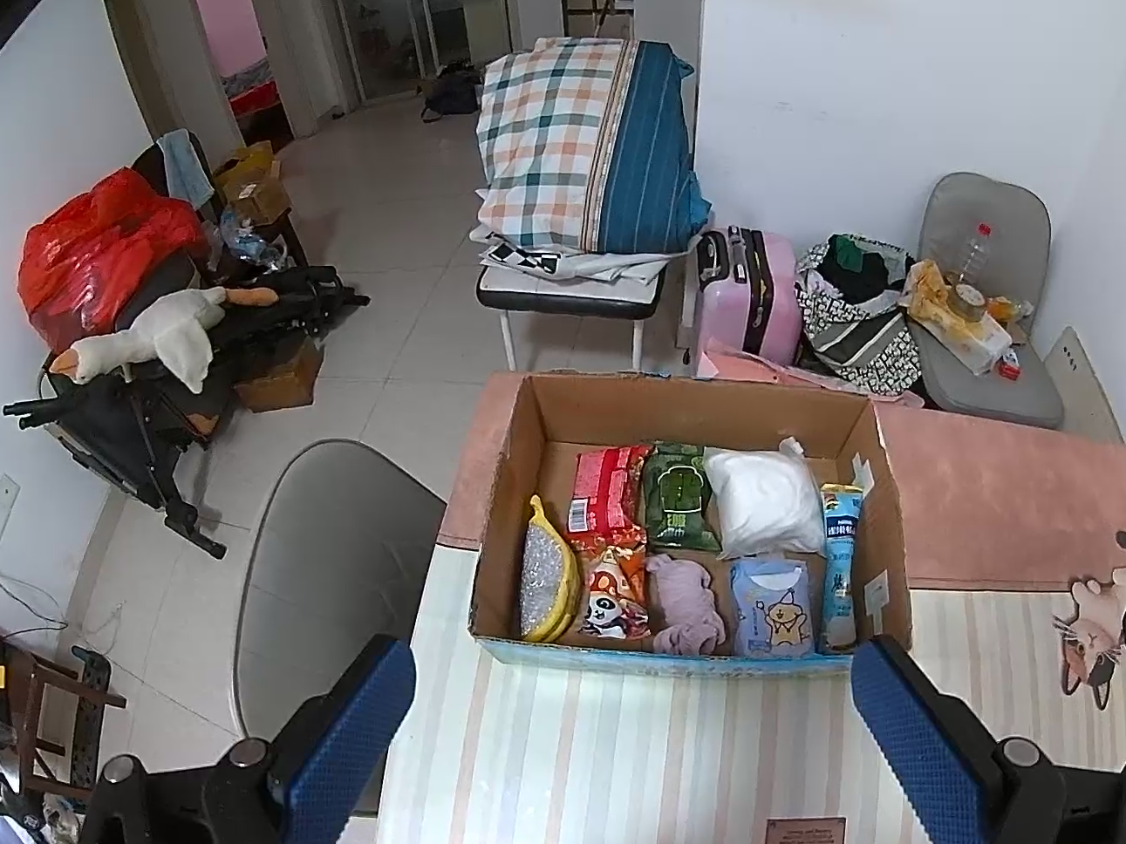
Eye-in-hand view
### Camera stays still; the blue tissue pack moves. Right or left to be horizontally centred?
left

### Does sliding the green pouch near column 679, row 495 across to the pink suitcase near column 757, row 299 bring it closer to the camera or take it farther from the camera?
farther

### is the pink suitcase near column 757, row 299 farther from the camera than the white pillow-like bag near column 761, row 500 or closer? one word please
farther

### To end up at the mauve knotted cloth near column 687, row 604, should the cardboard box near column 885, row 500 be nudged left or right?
left

